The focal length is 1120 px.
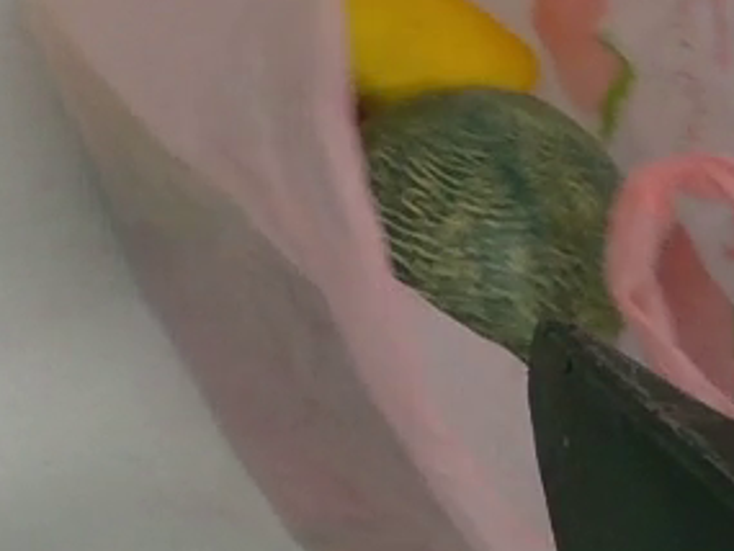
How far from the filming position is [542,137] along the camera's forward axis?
0.380m

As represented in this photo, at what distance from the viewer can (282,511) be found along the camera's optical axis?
42.9 cm

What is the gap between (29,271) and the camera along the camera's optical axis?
396 mm

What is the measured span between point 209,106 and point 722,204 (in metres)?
0.148

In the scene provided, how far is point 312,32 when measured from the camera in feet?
0.739

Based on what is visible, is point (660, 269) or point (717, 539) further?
point (660, 269)

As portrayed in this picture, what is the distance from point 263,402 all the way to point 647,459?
0.321 metres

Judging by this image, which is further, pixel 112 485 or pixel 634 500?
pixel 112 485

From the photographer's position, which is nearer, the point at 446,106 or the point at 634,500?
the point at 634,500

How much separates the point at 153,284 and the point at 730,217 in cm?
20.5

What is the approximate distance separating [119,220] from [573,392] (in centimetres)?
30.6

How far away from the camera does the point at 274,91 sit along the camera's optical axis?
0.239 meters

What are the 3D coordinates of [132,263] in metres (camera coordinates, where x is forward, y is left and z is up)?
(0.416, 0.089, 0.005)

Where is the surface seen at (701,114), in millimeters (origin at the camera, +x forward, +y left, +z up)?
(372, -109, 53)

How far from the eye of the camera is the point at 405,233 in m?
0.360

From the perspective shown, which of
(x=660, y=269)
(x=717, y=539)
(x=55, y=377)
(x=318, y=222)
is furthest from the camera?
(x=55, y=377)

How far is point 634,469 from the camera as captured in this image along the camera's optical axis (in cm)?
10.8

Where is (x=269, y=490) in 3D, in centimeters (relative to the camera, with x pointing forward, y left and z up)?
(42.8, 3.8, -8.1)

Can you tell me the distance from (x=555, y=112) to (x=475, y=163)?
42mm

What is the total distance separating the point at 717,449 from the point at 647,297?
22.8cm

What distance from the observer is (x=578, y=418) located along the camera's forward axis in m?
0.127

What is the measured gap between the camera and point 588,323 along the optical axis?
14.32 inches

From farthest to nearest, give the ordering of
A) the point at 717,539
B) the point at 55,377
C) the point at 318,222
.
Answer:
1. the point at 55,377
2. the point at 318,222
3. the point at 717,539
